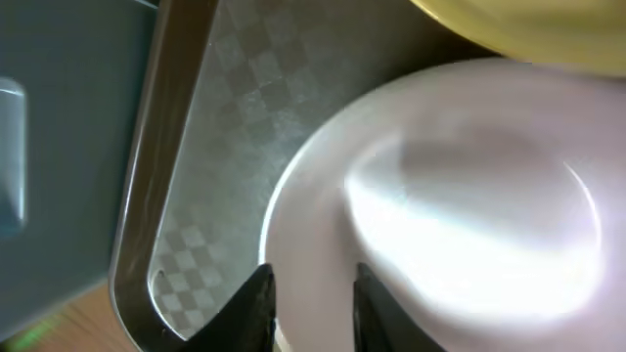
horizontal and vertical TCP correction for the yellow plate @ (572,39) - 0.081 m right, 0.069 m up
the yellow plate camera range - 0.097 m
